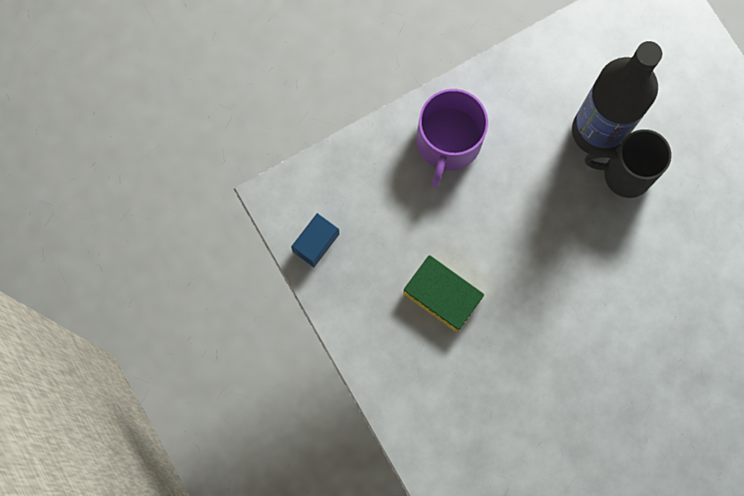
depth reading for the block at (x=315, y=240) (m): 1.63
depth reading for the sponge at (x=442, y=293) (m): 1.62
depth reading for the bottle at (x=618, y=100) (m): 1.50
